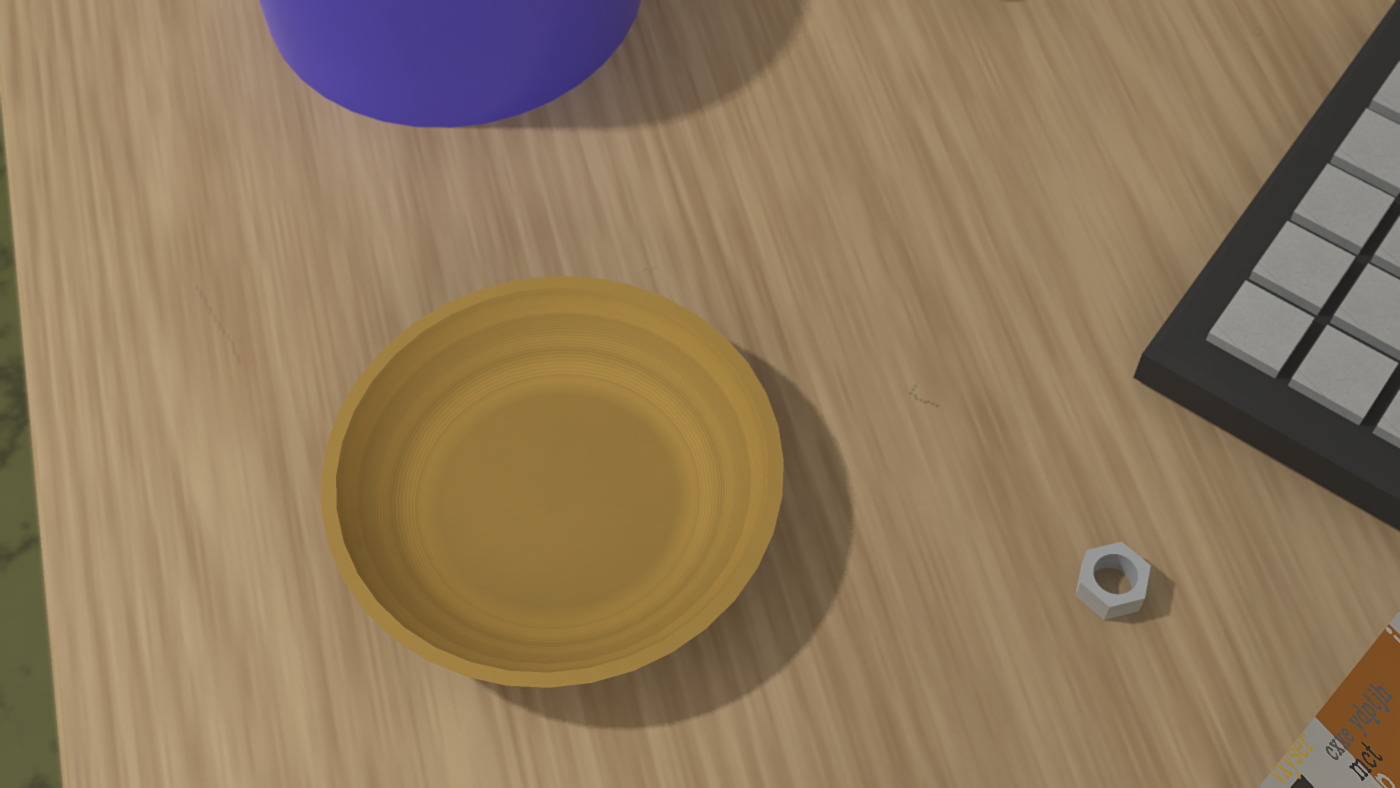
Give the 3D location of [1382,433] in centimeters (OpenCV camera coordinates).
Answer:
(13.8, 0.8, 36.6)

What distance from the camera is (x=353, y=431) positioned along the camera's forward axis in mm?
371

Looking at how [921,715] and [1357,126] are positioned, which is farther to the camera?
[1357,126]

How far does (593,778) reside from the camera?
0.35m

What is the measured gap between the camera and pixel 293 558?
0.37 metres

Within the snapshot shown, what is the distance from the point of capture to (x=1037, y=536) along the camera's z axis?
373 mm

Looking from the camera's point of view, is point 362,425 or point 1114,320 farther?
point 1114,320

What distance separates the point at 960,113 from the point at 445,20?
0.12 m

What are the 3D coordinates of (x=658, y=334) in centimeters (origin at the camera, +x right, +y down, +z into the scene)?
(-0.9, -1.3, 38.5)

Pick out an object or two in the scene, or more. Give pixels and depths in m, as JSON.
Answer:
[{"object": "nut", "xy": [1121, 563], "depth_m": 0.366}]

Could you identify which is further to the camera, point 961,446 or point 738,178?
point 738,178

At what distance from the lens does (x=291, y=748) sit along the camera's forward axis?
0.35m

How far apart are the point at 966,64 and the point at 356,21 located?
14.5 centimetres

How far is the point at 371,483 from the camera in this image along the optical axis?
371 millimetres

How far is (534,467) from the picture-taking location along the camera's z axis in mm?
379

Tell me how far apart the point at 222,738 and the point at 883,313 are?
166 millimetres

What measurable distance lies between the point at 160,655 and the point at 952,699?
159 millimetres

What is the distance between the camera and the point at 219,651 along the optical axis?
0.36 m
